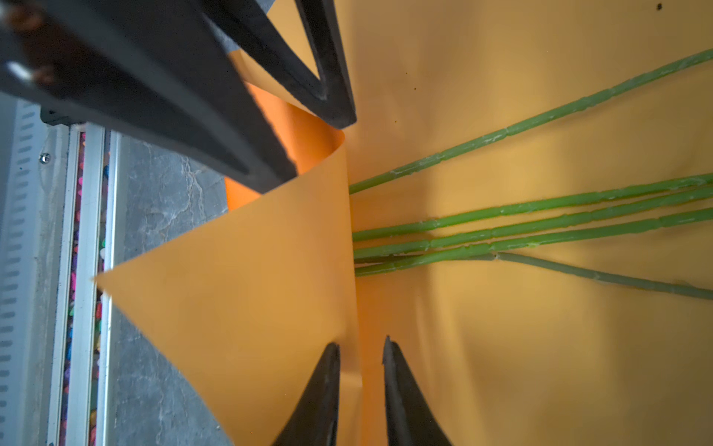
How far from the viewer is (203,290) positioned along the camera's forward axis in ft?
0.226

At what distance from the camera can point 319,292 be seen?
3.50 inches

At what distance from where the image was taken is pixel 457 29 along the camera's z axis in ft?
0.542

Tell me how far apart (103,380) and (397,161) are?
26.9 centimetres

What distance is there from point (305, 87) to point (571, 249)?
6.06 inches

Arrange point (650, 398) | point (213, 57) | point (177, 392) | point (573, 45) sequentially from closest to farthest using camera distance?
point (213, 57), point (650, 398), point (573, 45), point (177, 392)

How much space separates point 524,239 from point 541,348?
5.4 cm

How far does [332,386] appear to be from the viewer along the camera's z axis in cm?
7.6

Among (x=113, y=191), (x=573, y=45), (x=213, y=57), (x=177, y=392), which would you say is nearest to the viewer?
(x=213, y=57)

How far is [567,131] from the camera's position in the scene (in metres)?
0.143

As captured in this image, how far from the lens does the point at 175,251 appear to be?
0.208 ft

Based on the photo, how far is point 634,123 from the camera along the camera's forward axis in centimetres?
13.7

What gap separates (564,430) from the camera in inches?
4.92

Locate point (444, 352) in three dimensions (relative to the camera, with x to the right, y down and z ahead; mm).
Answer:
(48, 72, 141)

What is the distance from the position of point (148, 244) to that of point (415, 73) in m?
0.233

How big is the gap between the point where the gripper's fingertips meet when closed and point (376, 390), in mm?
69

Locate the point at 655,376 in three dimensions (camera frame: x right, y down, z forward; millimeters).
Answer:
(143, 73, 120)

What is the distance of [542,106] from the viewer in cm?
14.8

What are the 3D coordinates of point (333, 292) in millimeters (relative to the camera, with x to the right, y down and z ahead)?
(-10, 27, 93)

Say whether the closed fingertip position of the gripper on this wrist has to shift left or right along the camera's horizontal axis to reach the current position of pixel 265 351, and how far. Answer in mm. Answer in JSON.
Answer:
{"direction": "left", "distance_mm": 30}

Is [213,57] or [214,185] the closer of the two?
[213,57]

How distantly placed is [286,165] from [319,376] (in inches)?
2.33

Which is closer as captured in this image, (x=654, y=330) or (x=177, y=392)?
(x=654, y=330)

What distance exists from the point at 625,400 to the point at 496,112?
0.154 meters

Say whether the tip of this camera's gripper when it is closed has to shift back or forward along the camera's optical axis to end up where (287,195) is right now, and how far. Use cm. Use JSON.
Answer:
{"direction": "back", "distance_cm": 2.1}

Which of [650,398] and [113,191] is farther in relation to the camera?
[113,191]

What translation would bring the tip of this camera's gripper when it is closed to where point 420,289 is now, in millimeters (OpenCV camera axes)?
(37, -9, 53)
